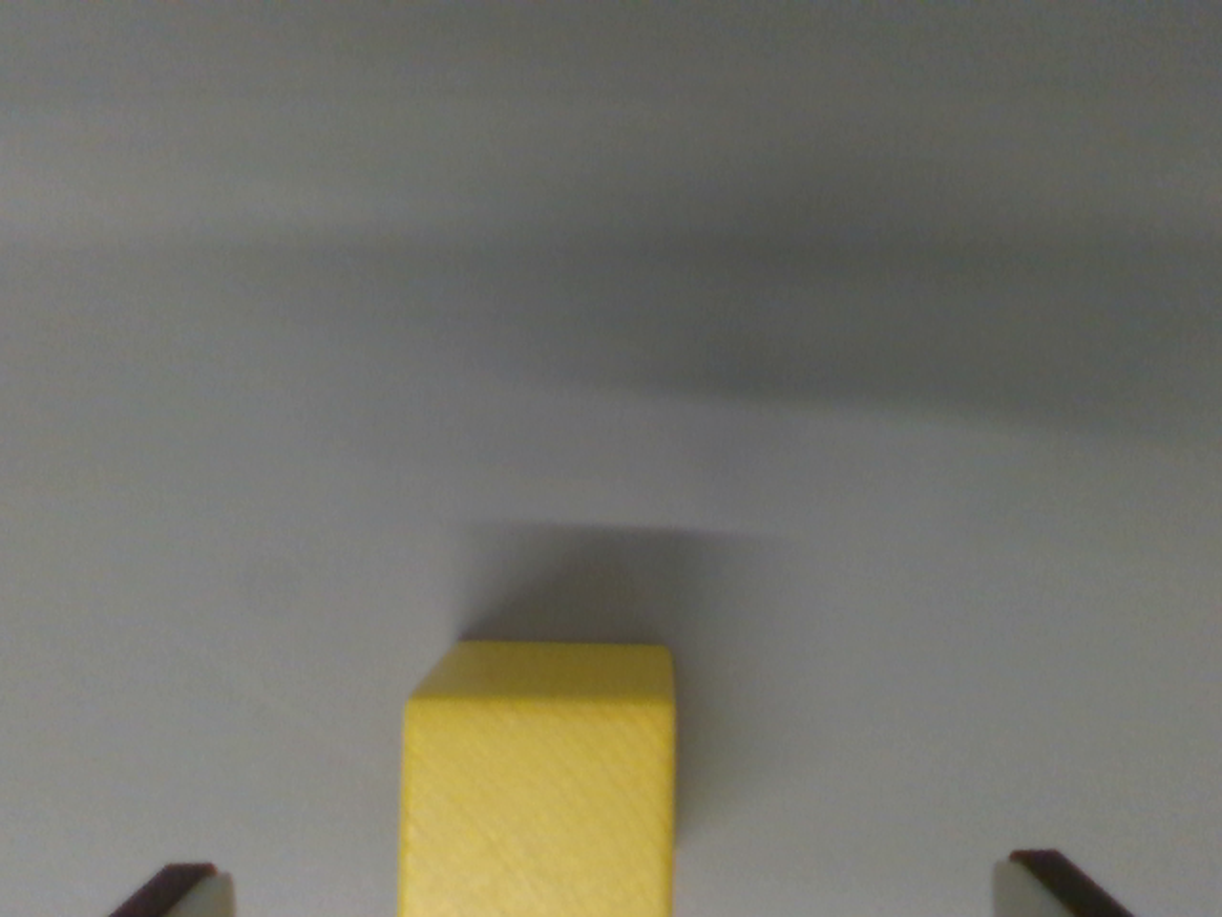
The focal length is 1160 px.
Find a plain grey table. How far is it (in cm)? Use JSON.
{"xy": [611, 287], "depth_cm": 22.0}
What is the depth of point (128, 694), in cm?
23.0
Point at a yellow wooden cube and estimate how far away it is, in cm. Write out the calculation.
Pixel: (537, 782)
Edges: (401, 779), (674, 779)
Size in the image = 674 - 401 = 273 px
True size ≈ 4.3 cm
Distance = focal length * true size / size in the image = 1160 * 4.3 / 273 = 18.3 cm
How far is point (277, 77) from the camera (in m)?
0.218
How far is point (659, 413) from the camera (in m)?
0.222
